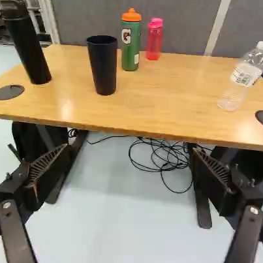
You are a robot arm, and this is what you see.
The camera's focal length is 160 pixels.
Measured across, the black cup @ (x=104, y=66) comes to 7.8 centimetres.
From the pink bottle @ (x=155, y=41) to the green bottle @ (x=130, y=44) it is 17.2 centimetres.
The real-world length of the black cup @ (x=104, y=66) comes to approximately 18.4 centimetres.
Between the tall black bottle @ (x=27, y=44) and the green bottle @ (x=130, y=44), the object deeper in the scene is the green bottle.
